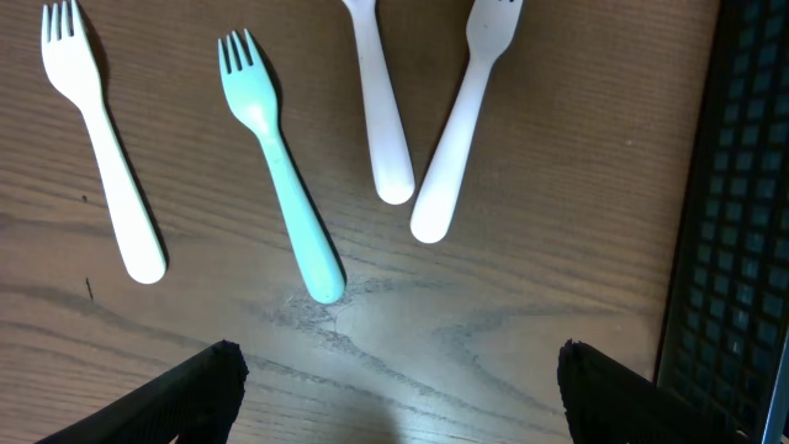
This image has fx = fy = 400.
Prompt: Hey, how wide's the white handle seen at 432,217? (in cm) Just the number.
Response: 1.7

